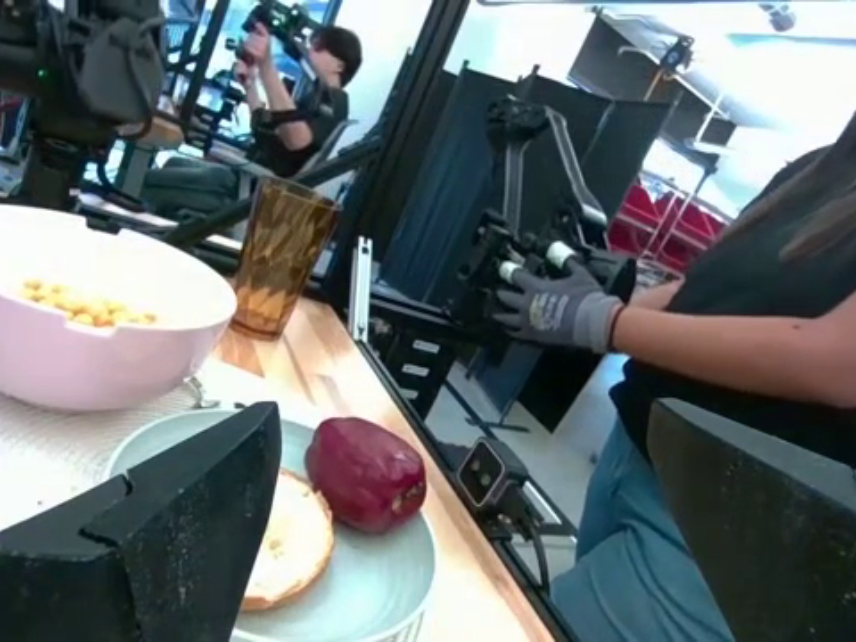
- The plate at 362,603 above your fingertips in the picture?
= no
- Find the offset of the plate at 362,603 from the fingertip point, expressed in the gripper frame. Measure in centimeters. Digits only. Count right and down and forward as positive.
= (-3.9, +19.8, +15.1)
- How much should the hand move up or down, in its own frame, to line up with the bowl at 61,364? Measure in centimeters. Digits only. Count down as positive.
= +7.0
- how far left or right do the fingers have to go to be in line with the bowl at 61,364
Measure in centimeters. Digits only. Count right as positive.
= -20.3
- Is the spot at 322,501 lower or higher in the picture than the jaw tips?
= lower
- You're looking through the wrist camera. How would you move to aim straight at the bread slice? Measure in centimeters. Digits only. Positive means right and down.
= (-7.3, +15.9)
